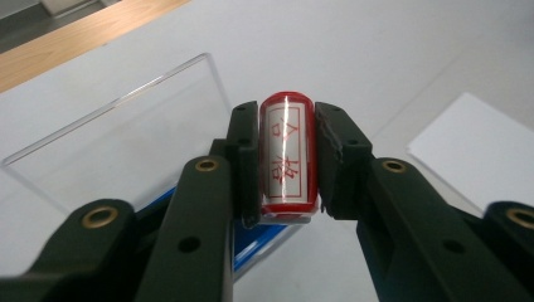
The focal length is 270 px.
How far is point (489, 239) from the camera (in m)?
0.06
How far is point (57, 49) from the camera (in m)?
0.35
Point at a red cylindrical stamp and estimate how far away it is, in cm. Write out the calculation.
Position in the image: (287, 164)
Edges: (285, 92), (290, 219)
Span in pixels = √((290 - 285)² + (219 - 92)²) = 127 px
Physical span ≈ 4.9 cm
Depth = focal length × physical span / span in pixels = 270 × 4.9 / 127 = 10.4 cm
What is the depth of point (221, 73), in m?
0.30
